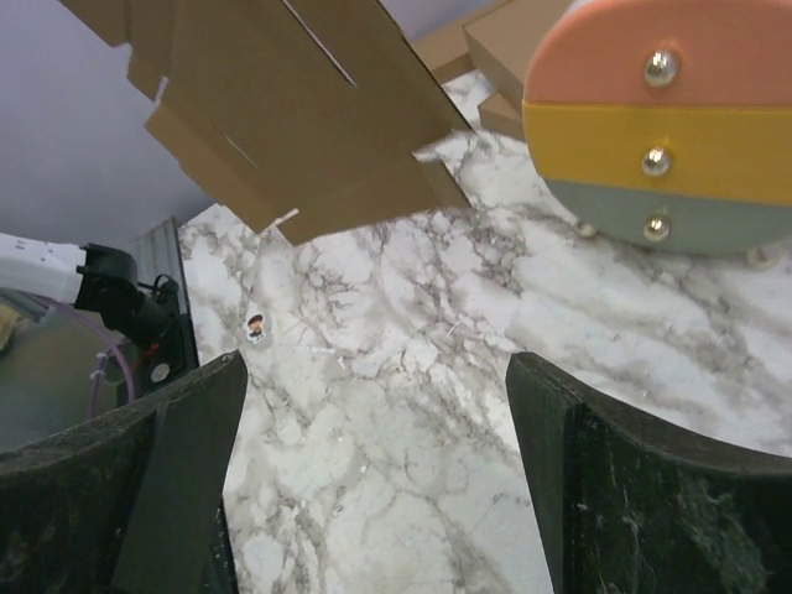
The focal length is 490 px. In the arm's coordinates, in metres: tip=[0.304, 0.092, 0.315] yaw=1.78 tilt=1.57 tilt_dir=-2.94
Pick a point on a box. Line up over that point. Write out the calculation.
Box: pixel (301, 104)
Where the gripper would land: (534, 556)
Gap right in the picture: about -0.038 m
Gap up in the picture: about 0.154 m
Picture right, in the arm's axes = (cos(yaw), sin(yaw)) = (cos(1.78), sin(1.78)) = (-0.208, 0.978)
Picture up, in the arm's axes = (-sin(yaw), cos(yaw)) = (-0.978, -0.208)
Move = gap right * picture right + gap up * picture up = -0.038 * (-0.208, 0.978) + 0.154 * (-0.978, -0.208) = (-0.143, -0.069) m
New position = tip + move = (0.304, 0.092) + (-0.143, -0.069) = (0.161, 0.023) m
Distance to move = sqrt((-0.143)^2 + (-0.069)^2) = 0.159 m
Lined up before the move (within 0.02 m)? 0.159 >= 0.02, so no
